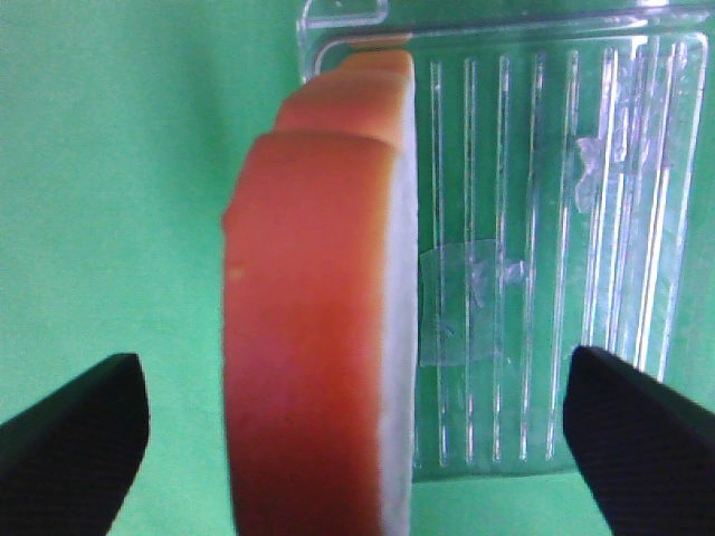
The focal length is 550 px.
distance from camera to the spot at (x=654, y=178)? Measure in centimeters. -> 19.3cm
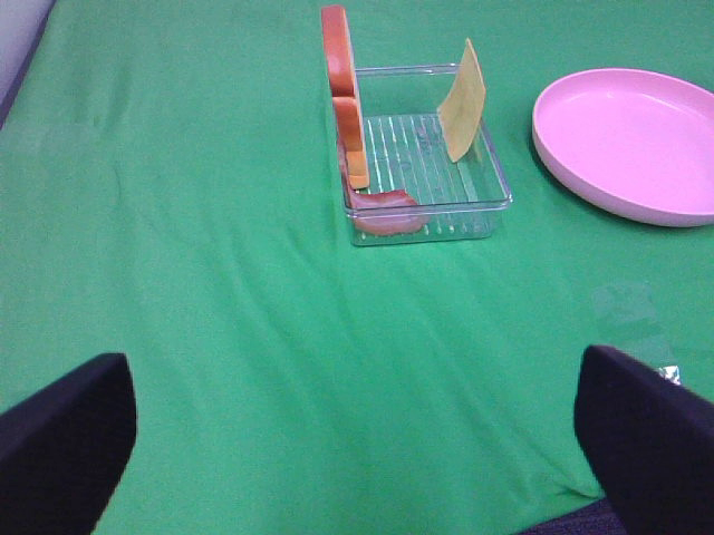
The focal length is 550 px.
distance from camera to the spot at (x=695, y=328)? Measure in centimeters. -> 41.5cm
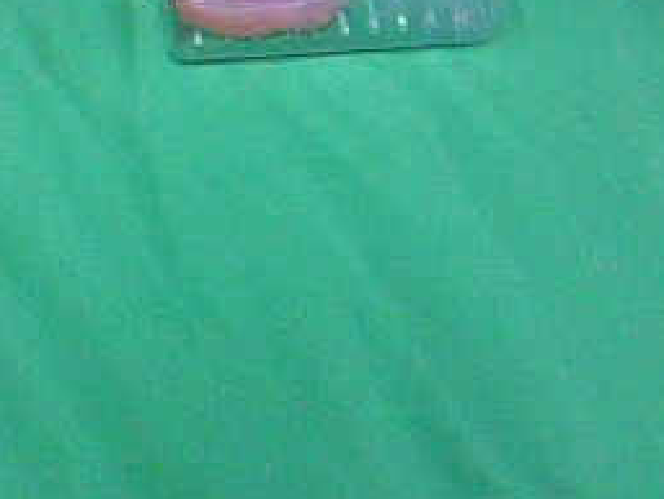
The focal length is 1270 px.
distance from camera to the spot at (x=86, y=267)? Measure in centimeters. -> 40.5cm
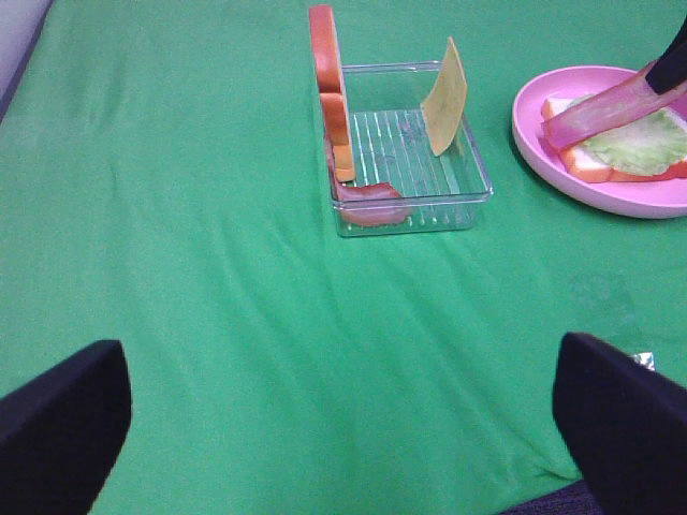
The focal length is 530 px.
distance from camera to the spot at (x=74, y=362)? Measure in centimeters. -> 10.3cm
